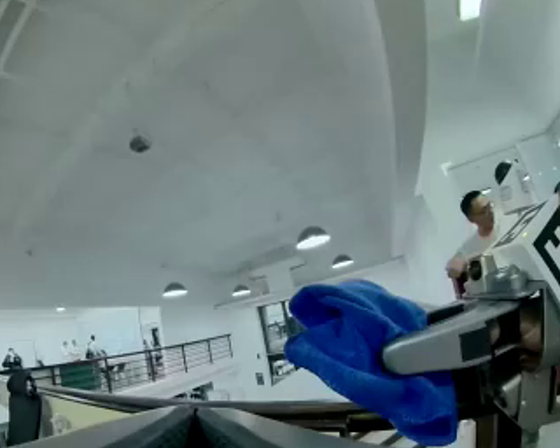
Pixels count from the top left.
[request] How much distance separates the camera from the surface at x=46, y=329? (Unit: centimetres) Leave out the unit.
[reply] 355.5
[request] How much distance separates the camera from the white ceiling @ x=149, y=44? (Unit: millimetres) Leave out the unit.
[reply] 2066
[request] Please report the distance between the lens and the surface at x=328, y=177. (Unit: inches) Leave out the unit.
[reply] 180.6
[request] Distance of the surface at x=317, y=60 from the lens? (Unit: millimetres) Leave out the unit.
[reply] 2805
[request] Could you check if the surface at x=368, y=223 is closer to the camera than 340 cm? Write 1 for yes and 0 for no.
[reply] 0
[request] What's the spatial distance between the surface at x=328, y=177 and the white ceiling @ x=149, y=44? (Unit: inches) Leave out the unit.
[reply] 128.4
